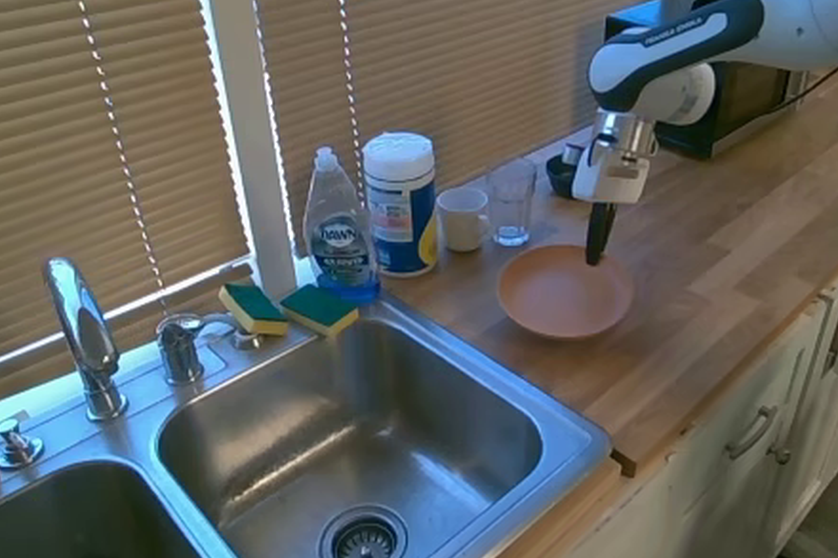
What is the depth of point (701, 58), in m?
0.876
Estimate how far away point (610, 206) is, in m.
1.132
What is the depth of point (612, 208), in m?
1.141
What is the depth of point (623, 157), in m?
1.118
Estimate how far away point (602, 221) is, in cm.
112.6
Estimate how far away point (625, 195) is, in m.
1.153
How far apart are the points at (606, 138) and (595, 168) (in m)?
0.056
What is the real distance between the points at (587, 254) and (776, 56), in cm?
41.6
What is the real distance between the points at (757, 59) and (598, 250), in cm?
38.0
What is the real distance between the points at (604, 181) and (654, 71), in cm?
19.9
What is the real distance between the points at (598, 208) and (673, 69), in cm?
27.4
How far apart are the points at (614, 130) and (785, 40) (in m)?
0.302
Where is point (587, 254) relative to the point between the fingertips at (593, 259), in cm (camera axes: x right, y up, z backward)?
-0.9, 0.9, 0.5
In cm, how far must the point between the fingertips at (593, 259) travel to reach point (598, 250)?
2.3
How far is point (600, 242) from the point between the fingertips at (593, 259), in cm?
3.4
